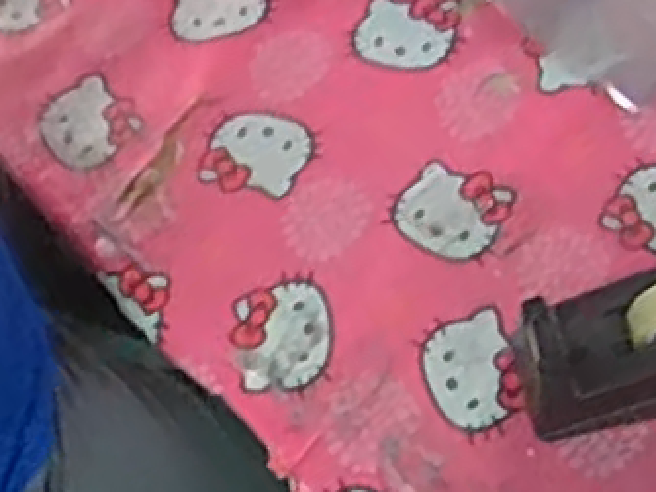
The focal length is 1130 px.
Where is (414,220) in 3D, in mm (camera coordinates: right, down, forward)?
(65, -19, 847)

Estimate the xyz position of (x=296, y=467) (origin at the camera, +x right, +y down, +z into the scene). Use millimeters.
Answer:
(-21, 150, 771)

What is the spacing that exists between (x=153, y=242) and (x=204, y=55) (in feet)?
0.583

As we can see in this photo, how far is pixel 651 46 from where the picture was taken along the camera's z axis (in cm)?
89.1

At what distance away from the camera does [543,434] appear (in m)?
0.766

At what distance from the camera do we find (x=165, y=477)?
2.720 feet

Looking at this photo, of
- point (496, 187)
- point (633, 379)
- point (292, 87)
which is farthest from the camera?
point (292, 87)

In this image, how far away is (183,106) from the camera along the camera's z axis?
932 millimetres

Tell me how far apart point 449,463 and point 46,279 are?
39.7cm

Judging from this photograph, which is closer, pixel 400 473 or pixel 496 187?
pixel 400 473

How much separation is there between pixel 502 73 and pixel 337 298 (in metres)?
0.225

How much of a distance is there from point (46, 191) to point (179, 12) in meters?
0.189

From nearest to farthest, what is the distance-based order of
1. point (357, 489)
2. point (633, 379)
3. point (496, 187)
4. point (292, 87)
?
point (633, 379)
point (357, 489)
point (496, 187)
point (292, 87)

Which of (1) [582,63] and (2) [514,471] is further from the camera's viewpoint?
(1) [582,63]

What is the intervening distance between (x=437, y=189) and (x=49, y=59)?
1.181ft

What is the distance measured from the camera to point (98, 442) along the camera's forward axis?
2.693 ft

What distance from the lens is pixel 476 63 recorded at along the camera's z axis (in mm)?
897

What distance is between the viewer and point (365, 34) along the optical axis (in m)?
0.938

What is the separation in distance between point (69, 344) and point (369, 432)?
25.6 cm

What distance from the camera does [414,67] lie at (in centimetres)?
91.7

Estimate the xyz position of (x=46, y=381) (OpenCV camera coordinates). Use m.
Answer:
(-0.198, 0.095, 0.817)

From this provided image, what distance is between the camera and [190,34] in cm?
96.3

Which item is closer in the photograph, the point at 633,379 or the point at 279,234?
the point at 633,379
